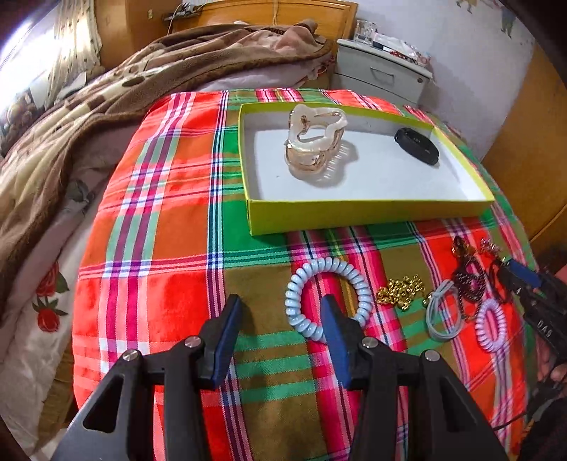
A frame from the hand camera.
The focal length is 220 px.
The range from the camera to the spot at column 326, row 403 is ninety-eight millimetres.
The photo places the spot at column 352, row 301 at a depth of one hundred thirty-one millimetres.
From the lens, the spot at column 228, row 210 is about one hundred fifty-nine millimetres away.
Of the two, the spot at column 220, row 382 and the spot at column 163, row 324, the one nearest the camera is the spot at column 220, row 382.
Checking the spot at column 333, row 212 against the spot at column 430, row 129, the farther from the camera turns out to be the spot at column 430, row 129.
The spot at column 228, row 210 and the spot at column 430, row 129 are three hundred ten millimetres apart.
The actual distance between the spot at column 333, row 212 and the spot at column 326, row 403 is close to one hundred eighteen millimetres.
